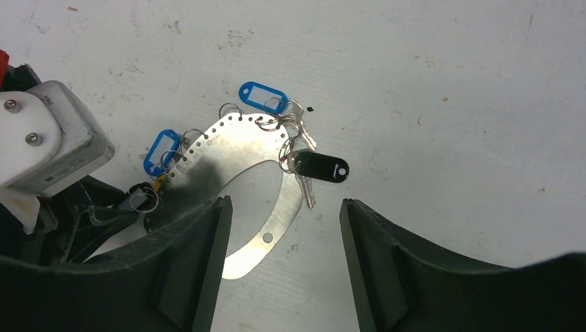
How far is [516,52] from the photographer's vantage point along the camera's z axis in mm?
258

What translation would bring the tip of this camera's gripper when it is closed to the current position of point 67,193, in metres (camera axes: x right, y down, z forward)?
(-0.127, -0.002, 0.023)

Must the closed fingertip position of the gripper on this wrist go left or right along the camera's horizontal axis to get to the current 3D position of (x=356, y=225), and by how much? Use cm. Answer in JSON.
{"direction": "right", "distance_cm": 2.9}

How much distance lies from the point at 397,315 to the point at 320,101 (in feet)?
0.735

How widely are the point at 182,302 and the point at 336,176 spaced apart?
0.197 m

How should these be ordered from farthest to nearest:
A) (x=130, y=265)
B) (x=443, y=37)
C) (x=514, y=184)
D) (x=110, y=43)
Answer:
(x=110, y=43), (x=443, y=37), (x=514, y=184), (x=130, y=265)

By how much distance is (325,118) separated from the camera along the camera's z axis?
0.899ft

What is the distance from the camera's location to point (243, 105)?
28.6 cm

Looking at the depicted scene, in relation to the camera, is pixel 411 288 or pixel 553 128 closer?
pixel 411 288

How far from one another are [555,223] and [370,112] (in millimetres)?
173

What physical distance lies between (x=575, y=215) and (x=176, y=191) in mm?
341

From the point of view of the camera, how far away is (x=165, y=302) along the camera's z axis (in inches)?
2.86

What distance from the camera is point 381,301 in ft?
0.286

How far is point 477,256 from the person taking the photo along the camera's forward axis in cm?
24.4

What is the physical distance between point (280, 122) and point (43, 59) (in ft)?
0.900

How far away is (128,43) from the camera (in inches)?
12.24

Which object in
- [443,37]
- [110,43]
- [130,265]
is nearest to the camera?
[130,265]

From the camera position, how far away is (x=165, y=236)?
0.298 ft

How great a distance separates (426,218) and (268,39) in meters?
0.218

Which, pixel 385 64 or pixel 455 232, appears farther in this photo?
pixel 385 64

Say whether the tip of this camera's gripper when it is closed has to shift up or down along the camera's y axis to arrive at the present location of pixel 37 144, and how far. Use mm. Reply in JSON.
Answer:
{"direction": "up", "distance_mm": 27}

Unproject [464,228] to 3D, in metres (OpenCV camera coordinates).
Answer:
(0.145, 0.052, 0.248)

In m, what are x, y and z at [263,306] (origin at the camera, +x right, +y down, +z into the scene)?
(-0.024, 0.124, 0.263)

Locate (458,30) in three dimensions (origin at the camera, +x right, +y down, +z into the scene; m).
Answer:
(0.151, -0.122, 0.267)

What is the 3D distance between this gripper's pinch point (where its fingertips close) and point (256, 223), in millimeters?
131

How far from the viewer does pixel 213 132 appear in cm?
28.6

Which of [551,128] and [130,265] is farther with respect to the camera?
[551,128]
